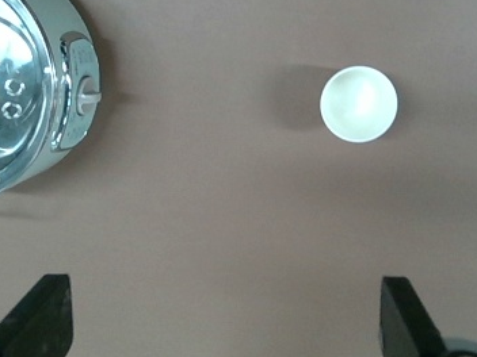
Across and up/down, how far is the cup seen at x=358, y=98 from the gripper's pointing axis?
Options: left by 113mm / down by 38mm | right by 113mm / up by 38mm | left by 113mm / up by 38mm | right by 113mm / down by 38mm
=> right by 113mm / up by 38mm
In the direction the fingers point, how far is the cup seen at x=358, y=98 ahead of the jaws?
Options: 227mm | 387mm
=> 387mm
